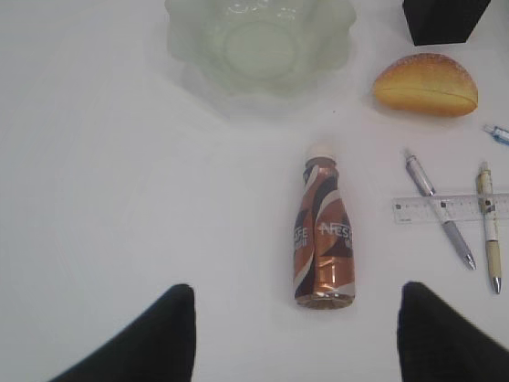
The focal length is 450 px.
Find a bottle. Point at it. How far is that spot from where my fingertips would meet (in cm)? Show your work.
Where the fingertips would meet: at (297, 315), depth ≈ 12.0 cm
Bottle: at (324, 234), depth ≈ 41.3 cm
Forward = object depth - fingertip depth = 41.3 - 12.0 = 29.3 cm
Right of the fingertips ≈ 3.0 cm
Down from the fingertips ≈ 0.2 cm
Distance = √(forward² + right² + down²) = √(29.3² + 3.0² + 0.2²) = 29.5 cm
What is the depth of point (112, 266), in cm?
44.2
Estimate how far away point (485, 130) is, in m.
0.538
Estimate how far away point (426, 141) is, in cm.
52.7
